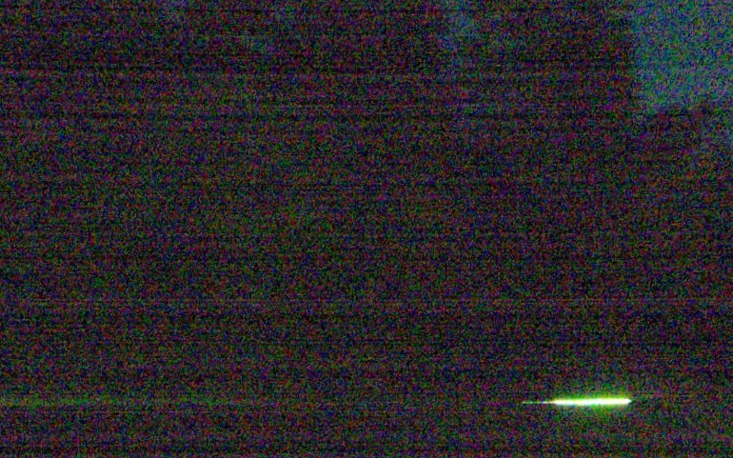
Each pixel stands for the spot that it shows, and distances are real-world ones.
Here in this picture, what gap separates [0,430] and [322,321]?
28051mm

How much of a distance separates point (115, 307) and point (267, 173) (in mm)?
7105

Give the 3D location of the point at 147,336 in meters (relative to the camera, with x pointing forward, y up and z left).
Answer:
(33.05, -3.66, 7.86)

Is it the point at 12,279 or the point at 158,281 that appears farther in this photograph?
the point at 158,281

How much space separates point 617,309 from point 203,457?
4175 cm

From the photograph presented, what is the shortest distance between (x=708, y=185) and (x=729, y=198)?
2.37 metres

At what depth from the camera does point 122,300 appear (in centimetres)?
3321

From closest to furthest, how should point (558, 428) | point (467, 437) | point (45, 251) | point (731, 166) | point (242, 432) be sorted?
point (242, 432)
point (467, 437)
point (558, 428)
point (45, 251)
point (731, 166)

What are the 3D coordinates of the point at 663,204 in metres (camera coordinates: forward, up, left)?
(42.16, 0.95, -12.96)

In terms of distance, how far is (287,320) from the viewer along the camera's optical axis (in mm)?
38289

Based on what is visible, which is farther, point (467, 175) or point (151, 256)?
point (467, 175)

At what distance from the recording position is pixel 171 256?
36.6m

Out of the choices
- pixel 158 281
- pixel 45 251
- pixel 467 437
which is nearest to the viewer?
pixel 467 437

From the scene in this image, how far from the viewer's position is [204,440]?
10.4 meters

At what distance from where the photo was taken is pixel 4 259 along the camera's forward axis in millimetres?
30810

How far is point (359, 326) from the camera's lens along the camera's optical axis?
3855 cm

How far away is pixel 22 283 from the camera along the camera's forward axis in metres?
31.0

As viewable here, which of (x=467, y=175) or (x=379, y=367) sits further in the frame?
(x=467, y=175)

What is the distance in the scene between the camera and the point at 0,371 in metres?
30.5

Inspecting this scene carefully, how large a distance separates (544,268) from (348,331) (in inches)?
387

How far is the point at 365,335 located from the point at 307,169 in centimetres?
718

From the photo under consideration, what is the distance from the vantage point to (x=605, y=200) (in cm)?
4472

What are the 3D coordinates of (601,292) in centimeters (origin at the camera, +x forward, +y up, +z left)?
(4389, -288, -1083)
